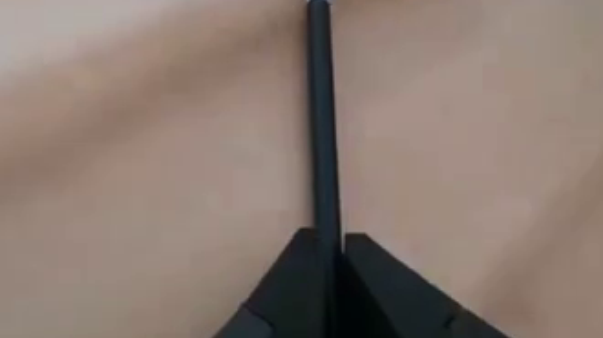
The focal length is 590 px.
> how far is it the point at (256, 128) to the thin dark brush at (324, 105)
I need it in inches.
0.5 inches
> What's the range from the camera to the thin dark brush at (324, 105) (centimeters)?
It's 11.3 centimeters away.
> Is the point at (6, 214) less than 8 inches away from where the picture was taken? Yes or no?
Yes
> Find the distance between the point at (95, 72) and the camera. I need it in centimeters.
10.6 centimeters from the camera.
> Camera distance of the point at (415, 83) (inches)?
Roughly 5.0 inches from the viewpoint.
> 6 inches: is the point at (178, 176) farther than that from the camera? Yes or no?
No
